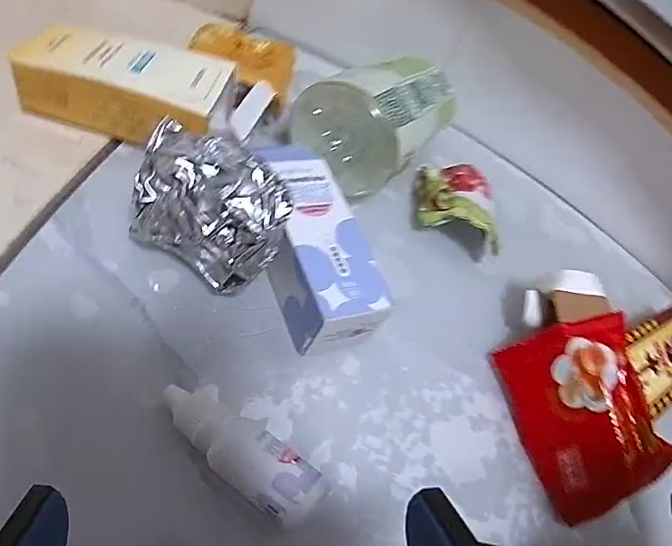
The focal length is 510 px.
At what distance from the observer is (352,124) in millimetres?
255

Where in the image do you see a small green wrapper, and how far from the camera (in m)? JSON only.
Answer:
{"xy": [456, 198], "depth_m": 0.283}

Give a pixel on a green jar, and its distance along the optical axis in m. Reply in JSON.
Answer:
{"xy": [369, 112], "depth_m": 0.247}

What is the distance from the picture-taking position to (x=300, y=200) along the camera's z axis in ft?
0.747

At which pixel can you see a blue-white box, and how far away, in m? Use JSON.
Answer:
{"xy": [328, 261], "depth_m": 0.215}

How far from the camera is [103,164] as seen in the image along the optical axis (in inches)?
9.83

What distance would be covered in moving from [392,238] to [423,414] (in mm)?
101

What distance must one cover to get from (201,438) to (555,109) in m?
0.323

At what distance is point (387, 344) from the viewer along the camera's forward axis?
249 millimetres

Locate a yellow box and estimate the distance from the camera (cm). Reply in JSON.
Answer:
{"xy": [121, 83], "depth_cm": 22.7}

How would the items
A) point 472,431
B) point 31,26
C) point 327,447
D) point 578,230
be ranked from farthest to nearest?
point 578,230 > point 31,26 > point 472,431 > point 327,447

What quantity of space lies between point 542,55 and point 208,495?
1.102ft

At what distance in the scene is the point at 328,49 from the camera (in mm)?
368

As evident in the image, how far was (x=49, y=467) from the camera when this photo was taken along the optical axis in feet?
0.535

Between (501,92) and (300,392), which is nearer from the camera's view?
(300,392)

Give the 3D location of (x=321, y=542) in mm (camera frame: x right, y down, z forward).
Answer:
(-3, 108, 187)

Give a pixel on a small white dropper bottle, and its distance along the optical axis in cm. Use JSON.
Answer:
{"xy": [253, 459], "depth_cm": 17.1}

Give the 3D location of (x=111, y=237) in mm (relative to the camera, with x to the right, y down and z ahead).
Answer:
(-105, -19, 227)

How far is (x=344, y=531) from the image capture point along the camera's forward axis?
192 millimetres

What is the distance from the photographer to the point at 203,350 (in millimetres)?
213

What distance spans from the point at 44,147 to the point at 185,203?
115 millimetres

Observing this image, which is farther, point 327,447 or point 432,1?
point 432,1
